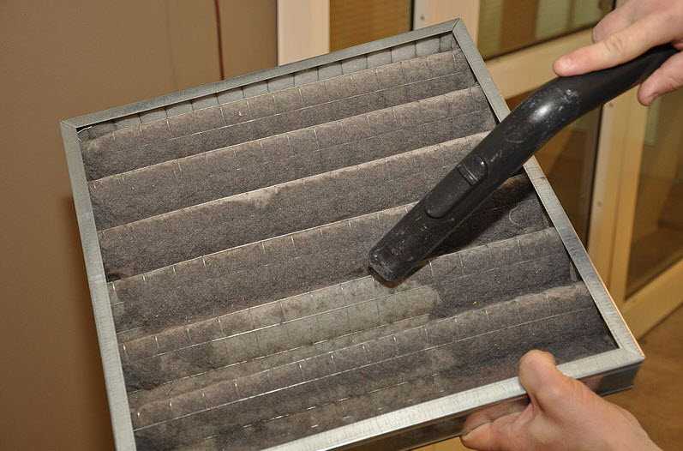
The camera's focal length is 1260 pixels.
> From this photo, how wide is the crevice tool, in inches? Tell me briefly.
For the crevice tool, the width is 1.5 in.
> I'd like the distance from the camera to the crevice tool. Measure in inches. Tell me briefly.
From the viewpoint of this photo, the crevice tool is 39.8 in away.
